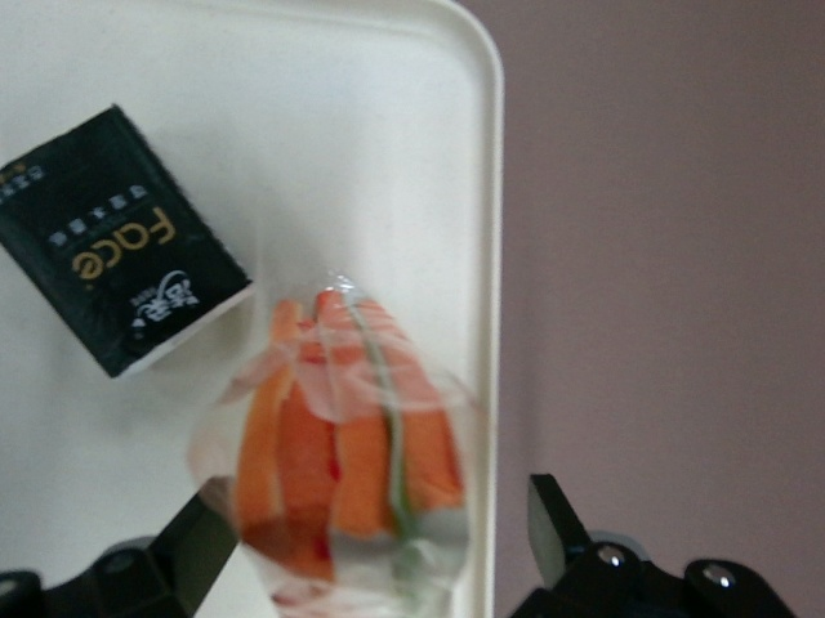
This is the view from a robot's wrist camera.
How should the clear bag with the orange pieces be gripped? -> Gently, without squeezing hard
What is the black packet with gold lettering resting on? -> The white tray
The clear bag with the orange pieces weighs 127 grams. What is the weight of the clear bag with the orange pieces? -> The clear bag with the orange pieces weighs 127 grams.
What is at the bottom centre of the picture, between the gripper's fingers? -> A clear bag of orange strips
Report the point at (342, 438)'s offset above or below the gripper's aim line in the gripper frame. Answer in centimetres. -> Up: 3.1 cm
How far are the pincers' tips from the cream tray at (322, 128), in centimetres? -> 13.9 cm
